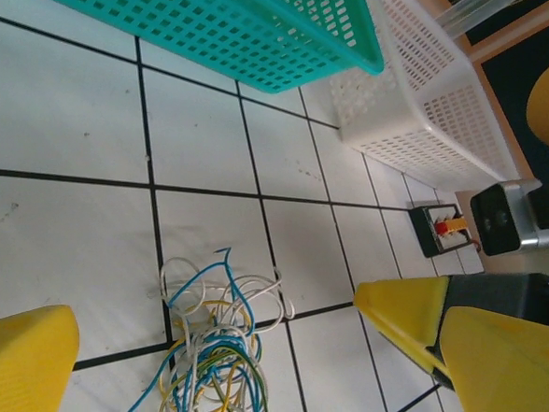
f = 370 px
Operator: Compared to the teal basket at (274,26), which way vertically is the white basket at (421,118) in the image, down or up?
Robot: down
Operator: Centring the white basket at (421,118) horizontally in the frame: does it need to travel right or left?
Robot: left
Operator: For a robot that picked up the white basket at (421,118), which way would it carry it to reach the teal basket at (274,26), left or right in the frame?
Robot: left
